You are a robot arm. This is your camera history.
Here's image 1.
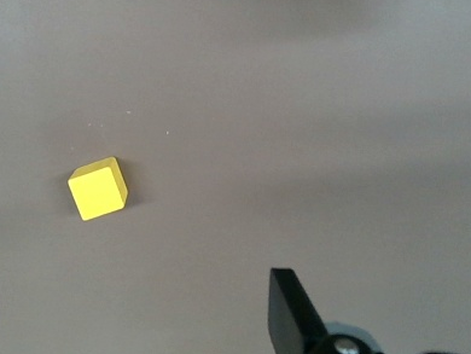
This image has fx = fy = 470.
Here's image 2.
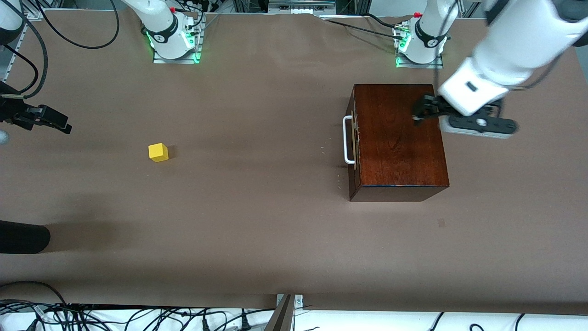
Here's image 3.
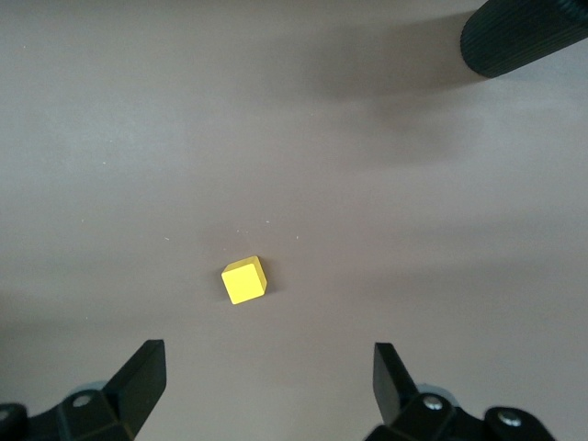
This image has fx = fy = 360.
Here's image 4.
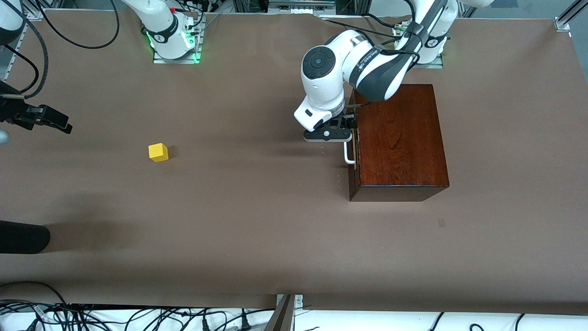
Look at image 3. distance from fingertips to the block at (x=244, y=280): 338 mm
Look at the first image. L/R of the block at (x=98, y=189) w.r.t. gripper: Left
